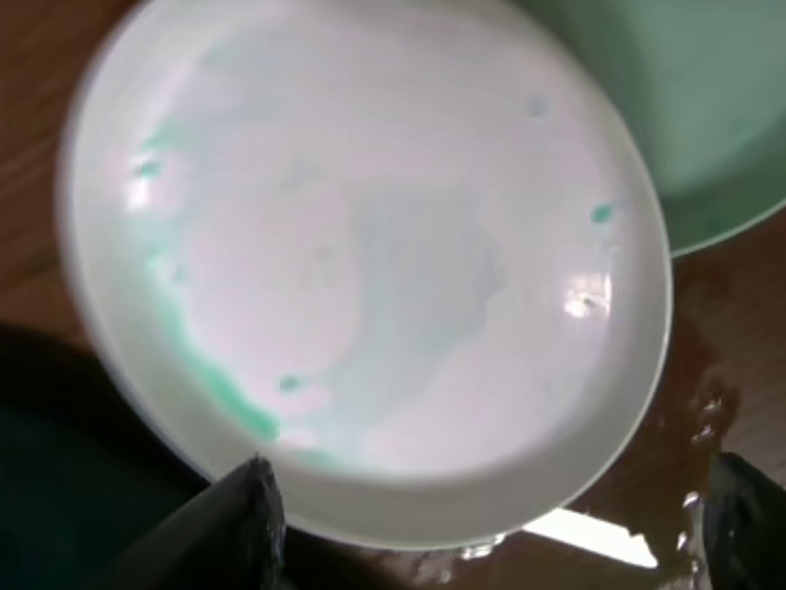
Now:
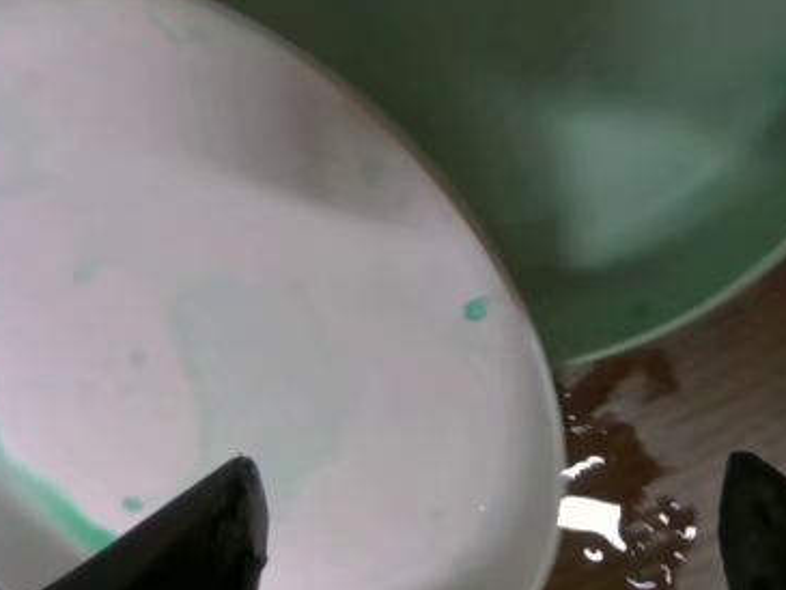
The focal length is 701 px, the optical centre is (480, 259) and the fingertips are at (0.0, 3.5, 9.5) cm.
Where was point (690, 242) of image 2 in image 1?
[746, 175]
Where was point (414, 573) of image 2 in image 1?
[520, 435]
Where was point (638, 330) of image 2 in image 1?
[710, 240]
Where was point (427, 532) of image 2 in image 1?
[536, 401]
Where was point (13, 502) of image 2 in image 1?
[186, 381]
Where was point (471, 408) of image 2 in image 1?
[583, 298]
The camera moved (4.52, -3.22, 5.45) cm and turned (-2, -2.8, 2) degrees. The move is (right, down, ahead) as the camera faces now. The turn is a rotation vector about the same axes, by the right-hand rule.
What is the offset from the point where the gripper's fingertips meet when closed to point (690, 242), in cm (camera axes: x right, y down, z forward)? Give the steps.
In image 1: (746, 175)
Lens distortion: small
Without the rotation = (746, 175) rotated by (2, 2.8, -2) degrees = (784, 138)
Parallax in y = 138 - 242 = -104 px
Pixels from centre = 138 - 259 = -121 px
Depth = (focal length * move down - pixels from centre * move ahead) / parallax = (701 * (-3.22) - (-121) * 5.45) / (-104) = (-2257.22 - (-659.45)) / (-104) = -1597.77 / (-104) = 15.4 cm
Right of the camera = (x - centre x) * depth / focal length = (690 - 480) * 15.4 / 701 = 4.6 cm
Down from the camera = (y - centre y) * depth / focal length = (242 - 259) * 15.4 / 701 = -0.4 cm
Offset = (right, down, depth) - fingertips = (4.6, -0.4, 15.4) - (0.0, 3.5, 9.5) = (4.6, -3.9, 5.9) cm
Between the fingers? no
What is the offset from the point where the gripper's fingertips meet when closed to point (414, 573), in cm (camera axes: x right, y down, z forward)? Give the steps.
In image 1: (520, 435)
Lens distortion: small
Without the rotation = (520, 435) rotated by (2, 2.8, -2) degrees = (560, 408)
Parallax in y = 408 - 573 = -165 px
Pixels from centre = 408 - 259 = 149 px
Depth = (focal length * move down - pixels from centre * move ahead) / parallax = (701 * (-3.22) - 149 * 5.45) / (-165) = (-2257.22 - 812.05) / (-165) = -3069.27 / (-165) = 18.6 cm
Right of the camera = (x - centre x) * depth / focal length = (414 - 480) * 18.6 / 701 = -1.8 cm
Down from the camera = (y - centre y) * depth / focal length = (573 - 259) * 18.6 / 701 = 8.3 cm
Offset = (right, down, depth) - fingertips = (-1.8, 8.3, 18.6) - (0.0, 3.5, 9.5) = (-1.8, 4.8, 9.1) cm
Between the fingers? no
